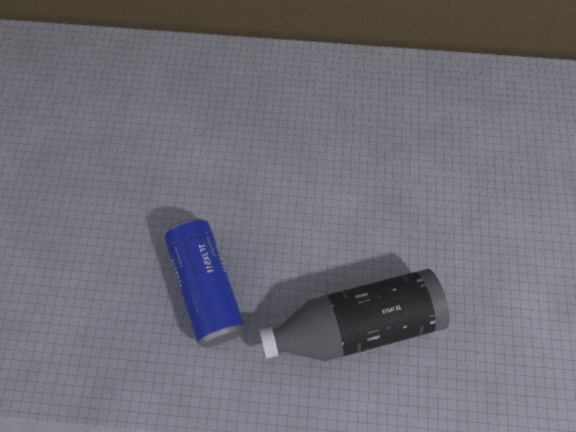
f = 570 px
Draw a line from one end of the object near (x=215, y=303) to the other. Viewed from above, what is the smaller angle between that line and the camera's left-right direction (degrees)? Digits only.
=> 69
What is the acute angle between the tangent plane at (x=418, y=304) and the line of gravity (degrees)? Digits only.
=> 78
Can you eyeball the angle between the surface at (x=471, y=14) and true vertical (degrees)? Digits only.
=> 0
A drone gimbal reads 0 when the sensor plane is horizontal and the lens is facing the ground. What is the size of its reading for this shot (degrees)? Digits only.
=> 22
